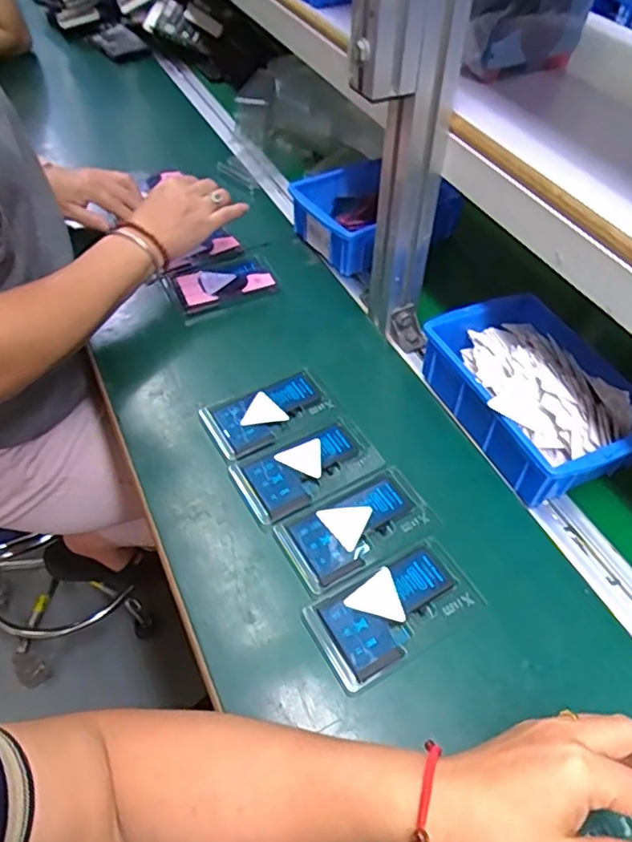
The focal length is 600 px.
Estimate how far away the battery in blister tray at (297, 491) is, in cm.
54.4
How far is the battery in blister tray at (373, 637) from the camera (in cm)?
46.0
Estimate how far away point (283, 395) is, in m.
0.581
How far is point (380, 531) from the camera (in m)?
0.505
